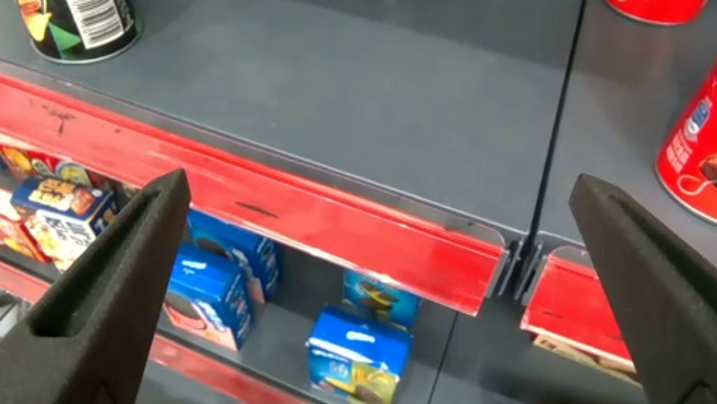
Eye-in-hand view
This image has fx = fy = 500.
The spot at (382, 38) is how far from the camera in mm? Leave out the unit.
333

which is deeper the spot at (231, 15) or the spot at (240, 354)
spot at (240, 354)

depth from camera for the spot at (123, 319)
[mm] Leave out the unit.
84

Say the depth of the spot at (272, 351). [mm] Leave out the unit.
624

